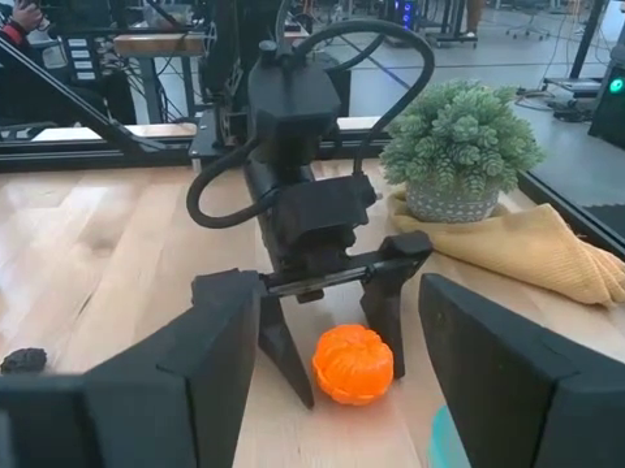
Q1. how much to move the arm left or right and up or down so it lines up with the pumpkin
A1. Right 22 mm, down 115 mm

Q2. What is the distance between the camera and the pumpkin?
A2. Approx. 261 mm

